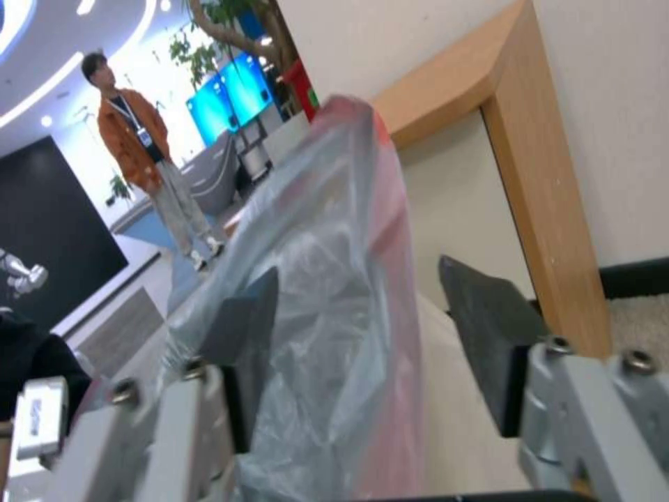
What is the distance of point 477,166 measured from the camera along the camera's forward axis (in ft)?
0.963

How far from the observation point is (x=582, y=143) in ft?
1.808

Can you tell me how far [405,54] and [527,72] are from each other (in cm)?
29.7

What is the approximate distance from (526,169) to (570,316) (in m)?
0.138

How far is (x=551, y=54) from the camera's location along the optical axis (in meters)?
0.520

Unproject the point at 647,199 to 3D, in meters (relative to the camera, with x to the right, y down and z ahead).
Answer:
(0.501, -0.064, 0.545)

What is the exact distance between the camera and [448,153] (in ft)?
0.983

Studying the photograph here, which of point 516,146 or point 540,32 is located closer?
point 516,146

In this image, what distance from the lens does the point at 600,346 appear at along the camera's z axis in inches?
18.82

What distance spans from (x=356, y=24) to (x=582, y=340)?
0.534 metres

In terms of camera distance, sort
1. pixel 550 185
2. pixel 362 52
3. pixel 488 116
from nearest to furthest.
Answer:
pixel 488 116 → pixel 550 185 → pixel 362 52

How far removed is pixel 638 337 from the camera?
0.565 m

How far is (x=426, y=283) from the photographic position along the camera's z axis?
386mm

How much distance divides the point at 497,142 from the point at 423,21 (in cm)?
38.9

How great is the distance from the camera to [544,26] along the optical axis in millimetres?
509

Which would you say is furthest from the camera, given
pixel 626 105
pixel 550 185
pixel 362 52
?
pixel 362 52

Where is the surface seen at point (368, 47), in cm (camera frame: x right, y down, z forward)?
(6.3, -29.4, 65.0)

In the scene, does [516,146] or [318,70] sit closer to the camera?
[516,146]

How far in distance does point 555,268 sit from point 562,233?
0.222 ft

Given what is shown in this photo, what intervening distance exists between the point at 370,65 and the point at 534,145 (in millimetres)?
402

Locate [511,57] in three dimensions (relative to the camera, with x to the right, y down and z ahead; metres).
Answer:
(0.167, -0.139, 0.322)

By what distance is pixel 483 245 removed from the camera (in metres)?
0.328

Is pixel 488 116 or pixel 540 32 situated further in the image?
pixel 540 32
